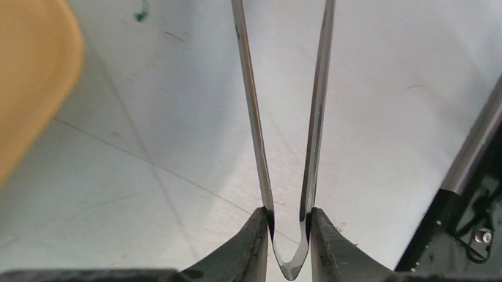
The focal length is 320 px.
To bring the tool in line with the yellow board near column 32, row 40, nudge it left.
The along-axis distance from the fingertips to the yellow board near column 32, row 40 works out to 2.3 in.
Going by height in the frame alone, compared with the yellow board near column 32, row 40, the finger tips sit lower.
